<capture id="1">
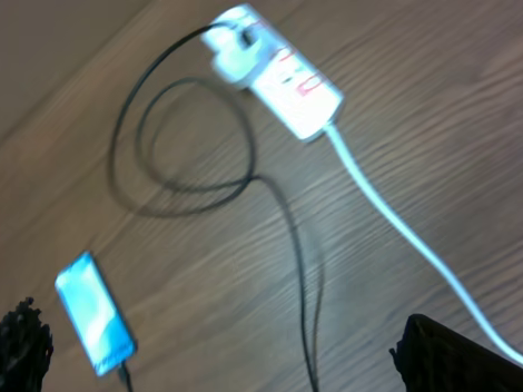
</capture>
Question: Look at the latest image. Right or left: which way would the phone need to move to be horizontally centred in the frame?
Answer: right

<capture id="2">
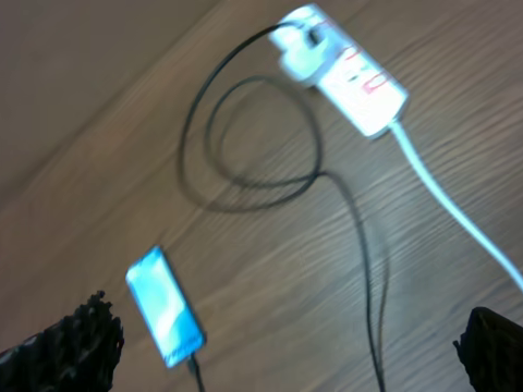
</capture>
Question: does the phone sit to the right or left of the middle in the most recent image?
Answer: left

